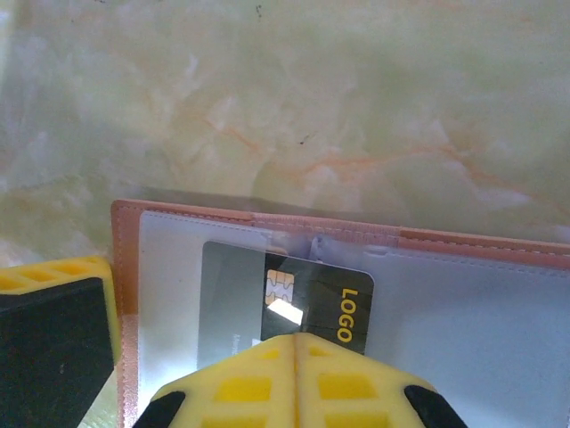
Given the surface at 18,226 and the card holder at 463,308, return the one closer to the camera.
card holder at 463,308
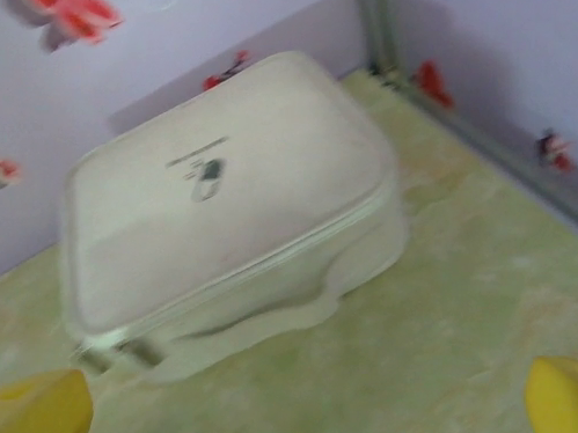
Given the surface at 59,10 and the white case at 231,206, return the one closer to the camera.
white case at 231,206
